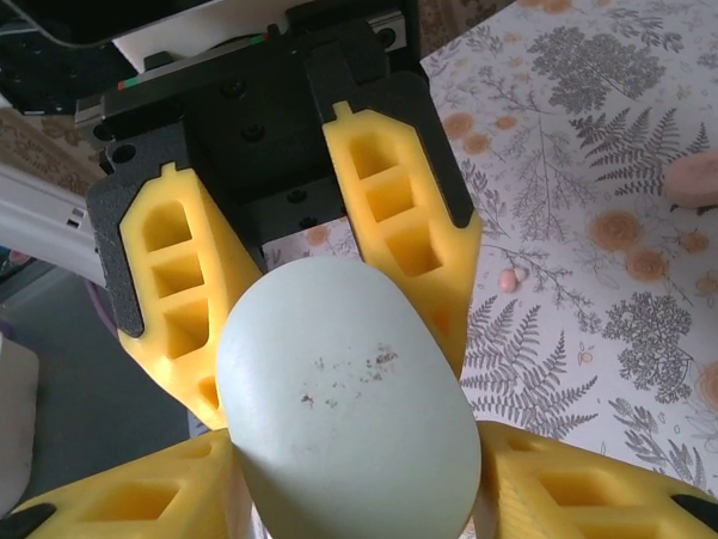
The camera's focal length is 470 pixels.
pixel [398, 455] depth value: 75 mm
pixel [617, 41] depth value: 498 mm
pixel [348, 23] depth value: 114 mm
